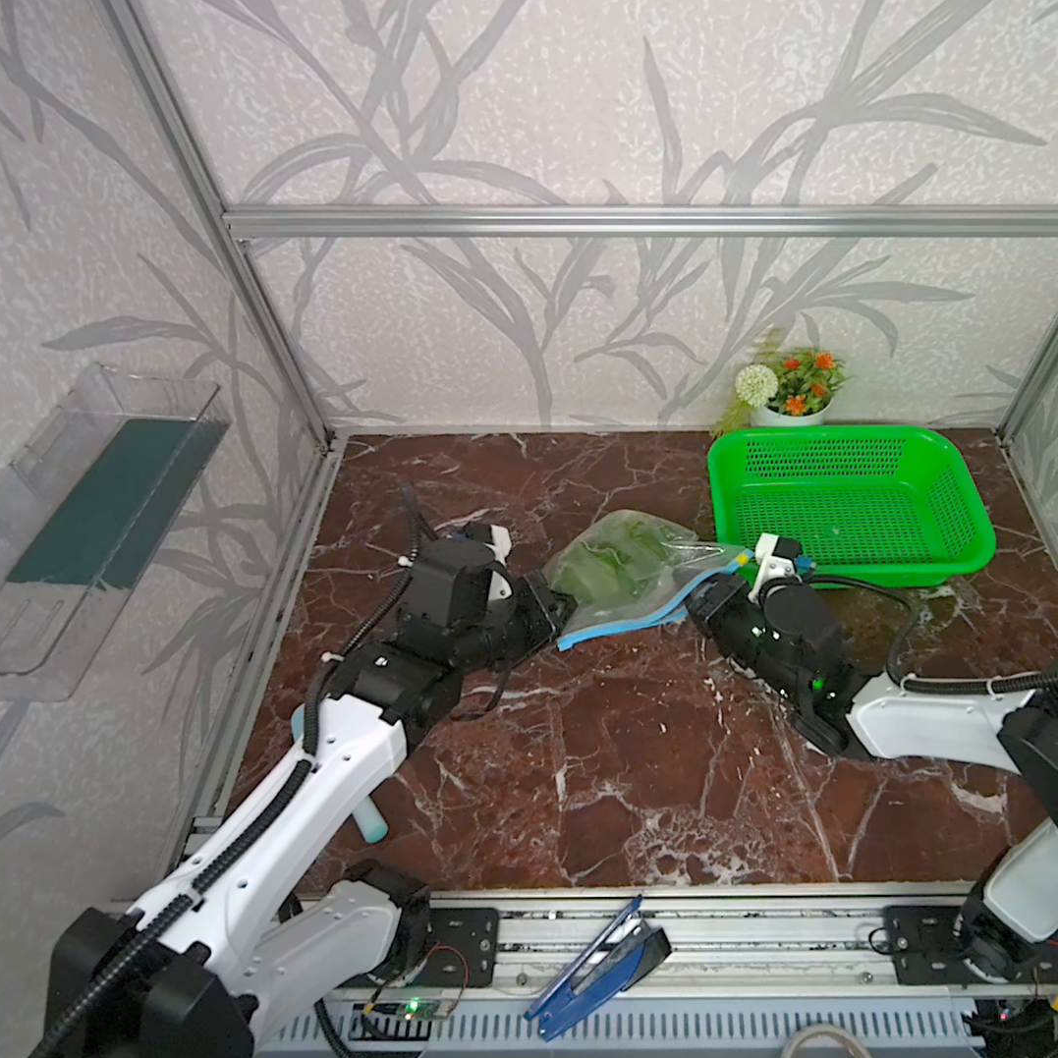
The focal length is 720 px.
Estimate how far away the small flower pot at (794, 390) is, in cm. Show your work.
Real size ≈ 11.8 cm
Edges: (783, 354), (805, 427)
Apparent size = sqrt((805 - 783)^2 + (427 - 354)^2) = 76 px
Distance from the camera = focal length * real size / apparent size = 720 * 11.8 / 76 = 111.8 cm
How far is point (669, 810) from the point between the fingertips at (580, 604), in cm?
27.3
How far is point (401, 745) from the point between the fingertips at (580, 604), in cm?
28.4
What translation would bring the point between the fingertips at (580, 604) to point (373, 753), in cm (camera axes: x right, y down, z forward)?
-12.5, 6.4, -27.7
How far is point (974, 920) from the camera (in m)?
0.671
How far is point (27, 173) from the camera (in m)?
0.682
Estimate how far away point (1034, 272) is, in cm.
104.7
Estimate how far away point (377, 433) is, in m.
1.250
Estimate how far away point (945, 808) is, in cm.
84.4
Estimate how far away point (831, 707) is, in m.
0.672
